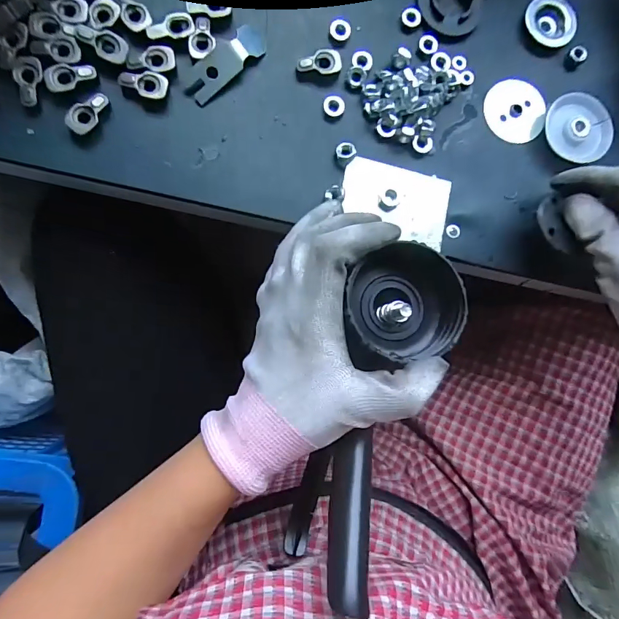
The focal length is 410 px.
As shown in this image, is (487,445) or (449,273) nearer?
(449,273)

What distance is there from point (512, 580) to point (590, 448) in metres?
0.130

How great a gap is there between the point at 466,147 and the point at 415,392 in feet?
0.623

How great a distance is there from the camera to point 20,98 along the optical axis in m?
0.241

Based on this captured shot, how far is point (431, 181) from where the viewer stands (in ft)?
0.925

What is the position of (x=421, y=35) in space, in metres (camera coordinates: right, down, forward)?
(0.079, -0.194, 0.289)

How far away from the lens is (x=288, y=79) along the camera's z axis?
275 millimetres

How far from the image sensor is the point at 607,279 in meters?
0.241

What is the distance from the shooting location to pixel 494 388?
1.201 feet

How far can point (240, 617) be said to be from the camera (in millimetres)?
182

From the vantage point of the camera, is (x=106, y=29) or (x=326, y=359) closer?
(x=326, y=359)

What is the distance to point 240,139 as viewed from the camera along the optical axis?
26.9 cm

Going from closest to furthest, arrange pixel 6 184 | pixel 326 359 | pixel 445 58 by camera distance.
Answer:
pixel 326 359 → pixel 445 58 → pixel 6 184

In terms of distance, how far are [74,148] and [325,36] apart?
182 mm

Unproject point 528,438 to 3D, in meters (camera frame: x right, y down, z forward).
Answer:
(0.188, 0.111, 0.354)

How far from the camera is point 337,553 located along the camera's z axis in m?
0.193

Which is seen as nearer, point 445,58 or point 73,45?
point 73,45

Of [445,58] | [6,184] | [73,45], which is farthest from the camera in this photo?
[6,184]

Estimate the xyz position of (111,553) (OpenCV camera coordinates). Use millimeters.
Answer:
(-118, 145, 240)

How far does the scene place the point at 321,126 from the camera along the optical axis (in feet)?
0.906

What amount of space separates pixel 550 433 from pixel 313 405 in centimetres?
25.4

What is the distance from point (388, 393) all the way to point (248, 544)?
17.8 cm

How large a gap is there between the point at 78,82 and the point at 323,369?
230 millimetres
